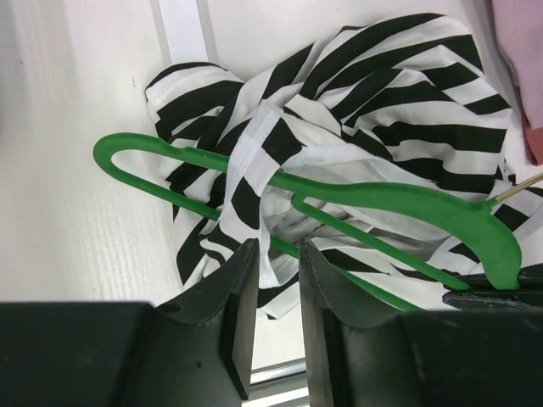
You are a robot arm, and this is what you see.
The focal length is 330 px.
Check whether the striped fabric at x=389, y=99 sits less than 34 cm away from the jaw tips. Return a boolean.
true
